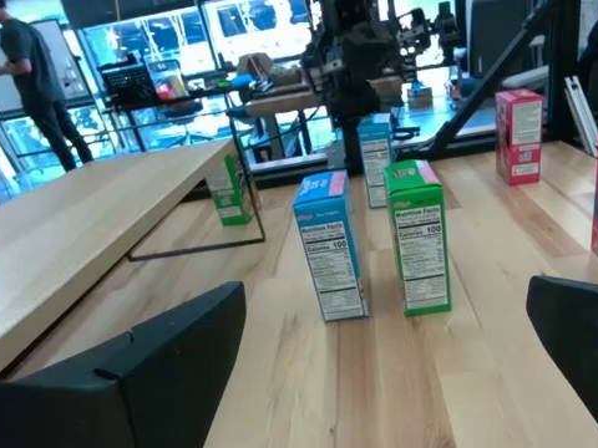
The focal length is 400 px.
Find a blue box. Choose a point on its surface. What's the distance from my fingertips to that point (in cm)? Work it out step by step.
Where the fingertips would meet: pixel (384, 299), depth: about 11.0 cm
Blue box: pixel (323, 200), depth: about 33.8 cm
Ahead = object depth - fingertip depth = 33.8 - 11.0 = 22.8 cm
Right of the fingertips: about -3.0 cm
Down from the fingertips: about -4.2 cm
Total distance = sqrt(ahead^2 + right^2 + down^2) = sqrt(22.8^2 + (-3.0)^2 + (-4.2)^2) = 23.4 cm
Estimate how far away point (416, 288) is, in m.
0.366
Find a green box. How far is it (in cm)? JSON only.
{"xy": [414, 191], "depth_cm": 32.5}
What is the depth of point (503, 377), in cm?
30.6
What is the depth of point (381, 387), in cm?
32.0
